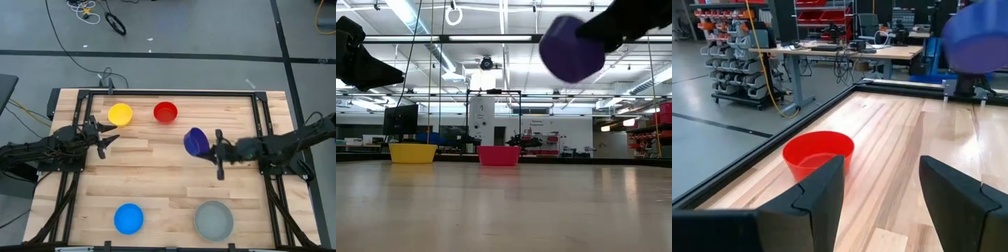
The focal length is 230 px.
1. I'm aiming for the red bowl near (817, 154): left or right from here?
Left
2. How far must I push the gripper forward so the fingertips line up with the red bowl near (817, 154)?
~29.4 centimetres
